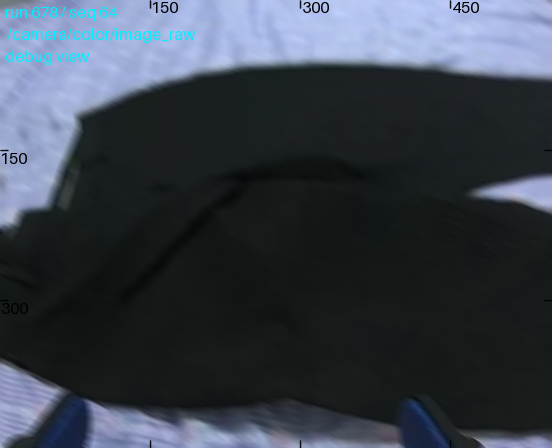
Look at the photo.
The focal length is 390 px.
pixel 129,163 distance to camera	433mm
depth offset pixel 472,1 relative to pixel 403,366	420mm
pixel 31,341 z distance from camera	303mm
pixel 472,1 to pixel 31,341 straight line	973mm
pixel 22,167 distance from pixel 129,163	221mm
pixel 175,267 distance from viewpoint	324mm
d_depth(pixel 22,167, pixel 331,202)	165mm
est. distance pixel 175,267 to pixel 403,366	200mm
